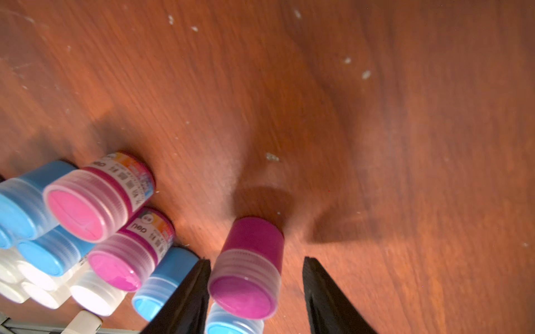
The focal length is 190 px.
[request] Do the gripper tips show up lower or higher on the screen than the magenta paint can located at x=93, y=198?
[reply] In the photo, the gripper tips appear lower than the magenta paint can located at x=93, y=198.
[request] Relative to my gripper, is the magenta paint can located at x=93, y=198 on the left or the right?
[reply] Left for the magenta paint can located at x=93, y=198.
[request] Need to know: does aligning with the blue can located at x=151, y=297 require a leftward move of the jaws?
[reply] Yes.
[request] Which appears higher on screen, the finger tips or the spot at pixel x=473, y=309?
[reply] The finger tips are higher in the camera image.
